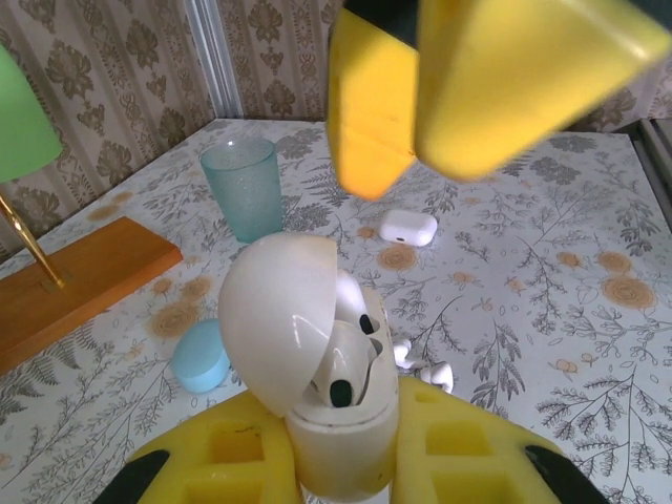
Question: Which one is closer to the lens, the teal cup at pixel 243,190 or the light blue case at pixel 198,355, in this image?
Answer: the light blue case

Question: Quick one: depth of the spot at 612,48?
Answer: approx. 6.1 cm

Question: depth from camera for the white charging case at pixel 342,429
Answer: approx. 6.2 cm

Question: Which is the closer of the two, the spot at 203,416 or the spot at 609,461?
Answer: the spot at 203,416

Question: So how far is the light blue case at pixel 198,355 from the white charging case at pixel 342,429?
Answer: approx. 27.2 cm

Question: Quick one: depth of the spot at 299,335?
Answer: approx. 6.1 cm

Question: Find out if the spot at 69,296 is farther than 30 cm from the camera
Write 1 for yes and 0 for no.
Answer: 1

